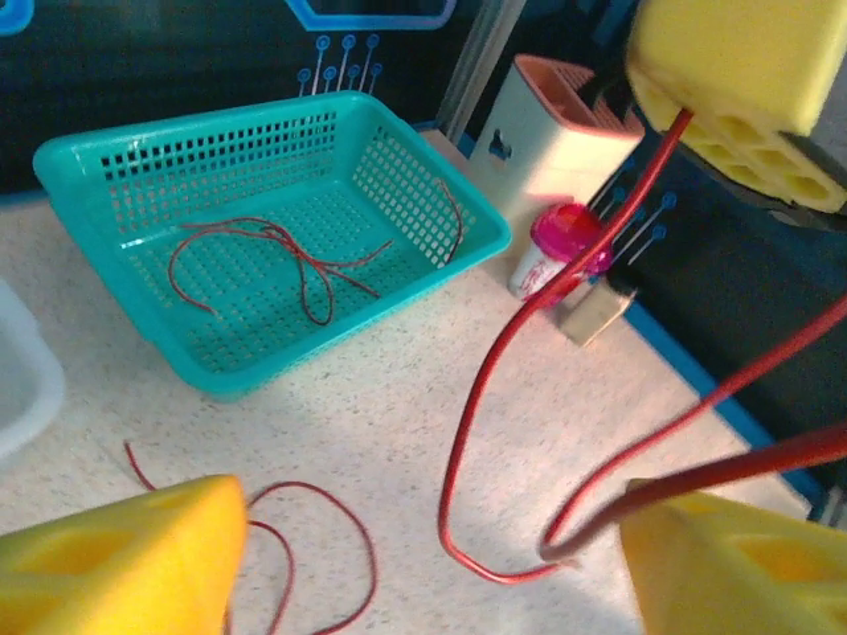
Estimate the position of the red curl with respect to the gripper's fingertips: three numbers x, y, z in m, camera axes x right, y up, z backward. (-0.050, -0.133, -0.313)
